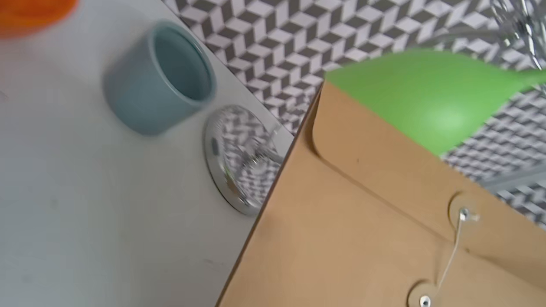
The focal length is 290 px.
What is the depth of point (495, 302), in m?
0.197
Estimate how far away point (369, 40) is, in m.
0.471
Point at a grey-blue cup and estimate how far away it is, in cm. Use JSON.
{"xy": [158, 83], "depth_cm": 26.5}
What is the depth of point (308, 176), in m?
0.159
